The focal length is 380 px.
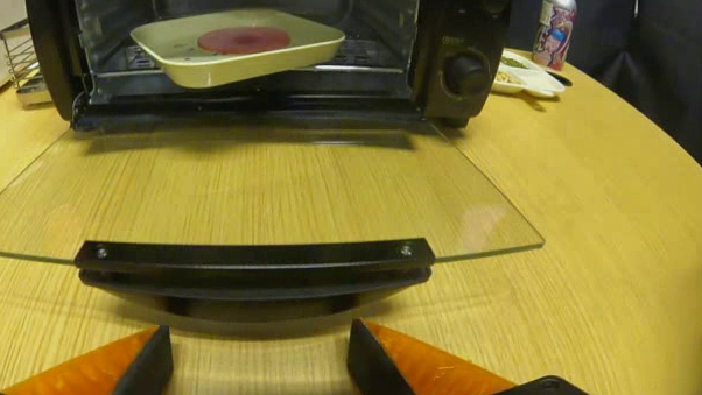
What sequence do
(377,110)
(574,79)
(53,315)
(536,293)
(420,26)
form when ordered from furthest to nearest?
(574,79), (377,110), (420,26), (536,293), (53,315)

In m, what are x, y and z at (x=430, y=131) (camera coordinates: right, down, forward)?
(0.064, -0.057, 0.284)

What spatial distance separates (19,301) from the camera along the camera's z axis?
119 millimetres

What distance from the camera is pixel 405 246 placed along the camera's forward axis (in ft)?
0.435

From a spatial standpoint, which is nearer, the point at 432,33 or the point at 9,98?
the point at 432,33

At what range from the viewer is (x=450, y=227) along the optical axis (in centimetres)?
20.4

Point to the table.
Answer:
(605, 260)

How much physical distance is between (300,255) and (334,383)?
0.208 ft

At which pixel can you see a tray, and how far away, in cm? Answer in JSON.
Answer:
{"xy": [238, 47], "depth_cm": 24.6}

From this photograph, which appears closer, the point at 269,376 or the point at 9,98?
the point at 269,376

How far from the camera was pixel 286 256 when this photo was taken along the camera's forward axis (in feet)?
0.400

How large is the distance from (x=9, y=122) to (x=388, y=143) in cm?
34.1

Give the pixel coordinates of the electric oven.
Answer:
(267,9)

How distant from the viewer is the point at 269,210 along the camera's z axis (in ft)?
0.645

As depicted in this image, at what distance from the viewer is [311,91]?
245 mm

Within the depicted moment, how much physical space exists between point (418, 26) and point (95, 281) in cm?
23.7

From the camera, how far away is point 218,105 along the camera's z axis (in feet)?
0.755

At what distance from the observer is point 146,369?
9.8 centimetres

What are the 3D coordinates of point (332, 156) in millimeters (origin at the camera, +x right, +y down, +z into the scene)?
(-11, -30, 242)

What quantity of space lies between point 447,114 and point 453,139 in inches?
1.01
